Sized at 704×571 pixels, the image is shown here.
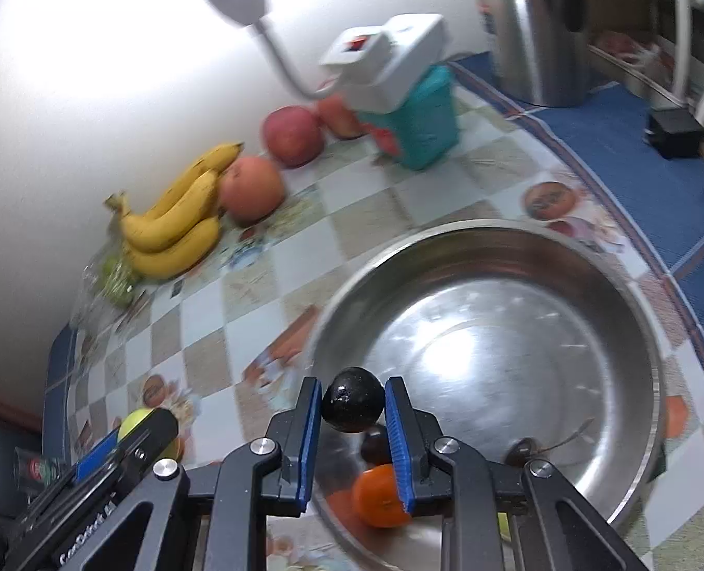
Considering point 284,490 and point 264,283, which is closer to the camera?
point 284,490

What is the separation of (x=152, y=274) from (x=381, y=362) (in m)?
0.330

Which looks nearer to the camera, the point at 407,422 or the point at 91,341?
the point at 407,422

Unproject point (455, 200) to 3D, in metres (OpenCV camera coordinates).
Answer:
(0.089, -0.075, 0.260)

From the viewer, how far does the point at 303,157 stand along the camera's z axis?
0.356 metres

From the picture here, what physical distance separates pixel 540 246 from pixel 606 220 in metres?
0.086

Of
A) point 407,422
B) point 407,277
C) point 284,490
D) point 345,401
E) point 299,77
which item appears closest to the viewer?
point 284,490

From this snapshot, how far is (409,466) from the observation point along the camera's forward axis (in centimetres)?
6.8

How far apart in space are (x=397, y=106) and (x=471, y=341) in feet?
0.592

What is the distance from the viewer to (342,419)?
0.112 meters

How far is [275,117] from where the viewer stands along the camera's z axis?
13.26 inches

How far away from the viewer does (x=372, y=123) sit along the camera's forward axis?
0.272 metres

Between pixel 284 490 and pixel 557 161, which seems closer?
pixel 284 490

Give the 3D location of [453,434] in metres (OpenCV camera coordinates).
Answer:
(0.065, 0.095, 0.181)

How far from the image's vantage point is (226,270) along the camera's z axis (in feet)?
1.089

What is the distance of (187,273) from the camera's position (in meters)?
0.366

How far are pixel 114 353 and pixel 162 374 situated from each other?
15.0 centimetres

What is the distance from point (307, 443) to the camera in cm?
7.9

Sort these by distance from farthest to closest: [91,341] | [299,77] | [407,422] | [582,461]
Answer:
[91,341]
[299,77]
[582,461]
[407,422]

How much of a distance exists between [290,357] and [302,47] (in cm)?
37.9

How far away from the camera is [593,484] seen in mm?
122

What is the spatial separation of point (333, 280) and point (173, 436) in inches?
6.96

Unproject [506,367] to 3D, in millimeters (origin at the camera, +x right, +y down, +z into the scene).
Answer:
(101, 53, 187)
